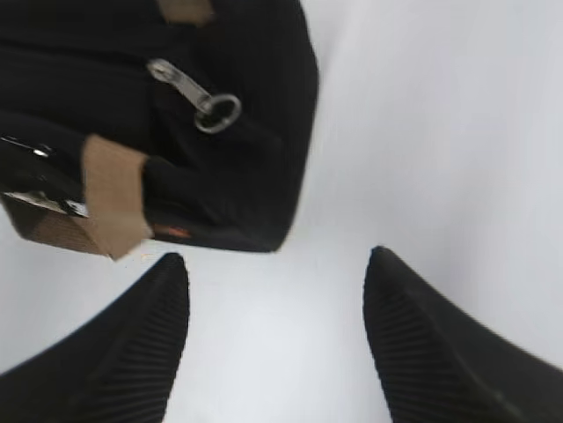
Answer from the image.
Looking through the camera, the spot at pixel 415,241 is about 344 millimeters away.
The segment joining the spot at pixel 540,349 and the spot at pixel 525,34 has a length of 253 millimeters.
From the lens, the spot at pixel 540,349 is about 325 millimeters away.
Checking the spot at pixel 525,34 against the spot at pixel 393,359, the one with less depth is the spot at pixel 393,359.
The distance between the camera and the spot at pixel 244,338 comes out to 345 millimeters.
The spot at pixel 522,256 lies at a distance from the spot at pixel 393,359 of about 286 millimeters.
